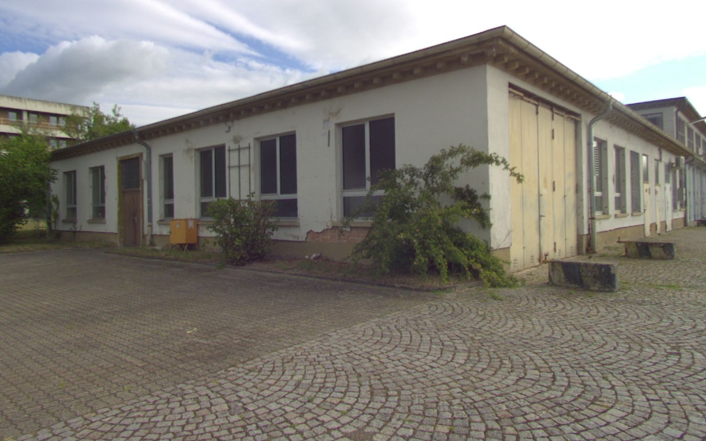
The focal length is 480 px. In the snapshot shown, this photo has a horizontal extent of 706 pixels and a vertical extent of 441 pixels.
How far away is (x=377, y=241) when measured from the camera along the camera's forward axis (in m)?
9.47

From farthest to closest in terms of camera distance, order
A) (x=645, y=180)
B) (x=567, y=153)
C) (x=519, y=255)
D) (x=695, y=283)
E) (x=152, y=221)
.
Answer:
(x=645, y=180)
(x=152, y=221)
(x=567, y=153)
(x=519, y=255)
(x=695, y=283)

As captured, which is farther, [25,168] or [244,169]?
[25,168]

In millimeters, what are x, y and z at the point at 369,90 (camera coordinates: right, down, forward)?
(346, -2719, 10235)

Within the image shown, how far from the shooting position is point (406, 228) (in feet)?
26.0

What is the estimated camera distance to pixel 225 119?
13.4 metres

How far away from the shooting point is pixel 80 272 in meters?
11.2

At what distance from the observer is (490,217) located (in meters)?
8.63

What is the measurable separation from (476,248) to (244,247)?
17.1 ft

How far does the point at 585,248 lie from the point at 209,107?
10.8 meters

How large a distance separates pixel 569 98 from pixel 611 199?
15.9 ft

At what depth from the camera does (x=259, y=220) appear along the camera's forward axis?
10899 mm

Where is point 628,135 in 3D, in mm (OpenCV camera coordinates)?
(9595, -2923, 17177)

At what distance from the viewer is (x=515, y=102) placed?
9.84 m

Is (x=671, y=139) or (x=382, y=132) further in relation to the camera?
(x=671, y=139)

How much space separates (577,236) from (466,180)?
5.61 metres

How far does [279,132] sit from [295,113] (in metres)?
0.69

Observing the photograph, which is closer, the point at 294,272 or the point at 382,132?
the point at 294,272

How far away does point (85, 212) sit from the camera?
20.3m

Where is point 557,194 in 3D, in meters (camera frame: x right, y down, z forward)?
(4.85, -0.61, 11.71)

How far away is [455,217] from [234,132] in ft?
26.2

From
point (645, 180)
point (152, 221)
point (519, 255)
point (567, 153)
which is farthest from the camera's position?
point (645, 180)

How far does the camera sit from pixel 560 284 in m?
8.31
